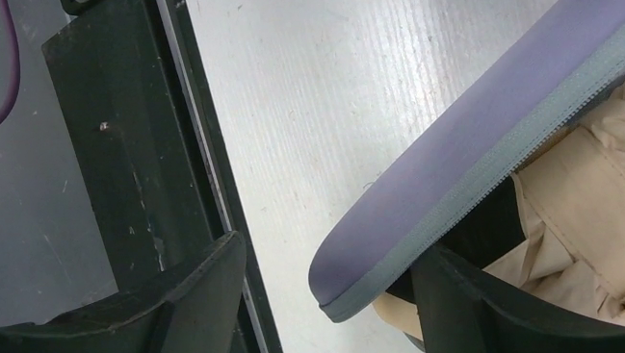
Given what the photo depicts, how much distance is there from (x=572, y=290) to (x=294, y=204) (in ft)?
0.550

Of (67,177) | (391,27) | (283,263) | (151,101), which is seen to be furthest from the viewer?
(67,177)

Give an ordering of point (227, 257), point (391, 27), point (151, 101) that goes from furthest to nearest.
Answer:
point (151, 101) → point (391, 27) → point (227, 257)

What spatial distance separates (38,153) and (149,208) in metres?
0.159

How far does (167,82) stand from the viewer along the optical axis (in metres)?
0.306

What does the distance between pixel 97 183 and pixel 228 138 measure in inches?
6.11

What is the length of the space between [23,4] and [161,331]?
1.369 ft

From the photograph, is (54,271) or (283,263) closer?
(283,263)

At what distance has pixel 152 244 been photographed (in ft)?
1.123

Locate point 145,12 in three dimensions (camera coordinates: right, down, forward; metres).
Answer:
(-0.117, -0.115, 0.304)

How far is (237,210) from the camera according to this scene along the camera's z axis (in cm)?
29.4

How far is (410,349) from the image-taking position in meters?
0.237

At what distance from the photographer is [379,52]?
21.9 cm

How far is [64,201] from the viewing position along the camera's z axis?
400mm

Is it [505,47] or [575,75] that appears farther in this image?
[505,47]

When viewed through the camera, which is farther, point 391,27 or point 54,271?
point 54,271

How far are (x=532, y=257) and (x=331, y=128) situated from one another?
0.439 ft

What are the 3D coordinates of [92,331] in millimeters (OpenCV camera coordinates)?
(-33, 23, 63)

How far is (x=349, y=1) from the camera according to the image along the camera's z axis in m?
0.224

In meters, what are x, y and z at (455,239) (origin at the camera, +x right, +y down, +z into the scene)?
(0.056, 0.025, 0.160)

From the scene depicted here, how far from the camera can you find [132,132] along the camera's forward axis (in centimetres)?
33.2

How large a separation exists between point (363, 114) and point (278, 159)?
0.065m

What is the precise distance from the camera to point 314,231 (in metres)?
0.259
